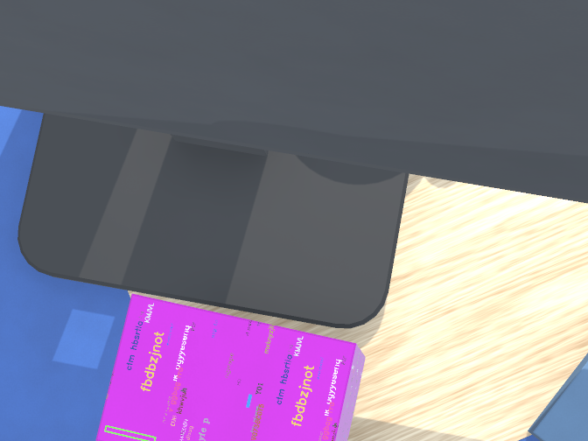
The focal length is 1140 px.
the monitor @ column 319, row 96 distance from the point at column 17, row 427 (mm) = 312
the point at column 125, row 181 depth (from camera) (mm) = 670
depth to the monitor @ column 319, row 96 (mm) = 464
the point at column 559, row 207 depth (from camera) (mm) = 656
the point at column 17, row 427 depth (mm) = 663
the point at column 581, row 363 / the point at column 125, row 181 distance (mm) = 280
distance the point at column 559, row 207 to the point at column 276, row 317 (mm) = 175
